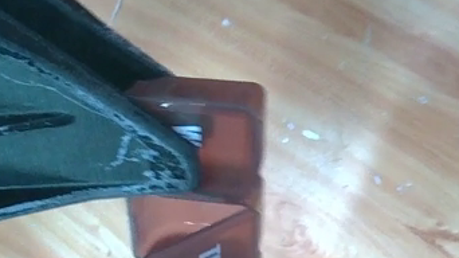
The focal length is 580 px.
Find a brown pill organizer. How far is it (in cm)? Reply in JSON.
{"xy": [196, 230], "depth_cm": 16.6}
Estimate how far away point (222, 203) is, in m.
0.160
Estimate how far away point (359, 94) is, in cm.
25.9
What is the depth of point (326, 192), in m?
0.276
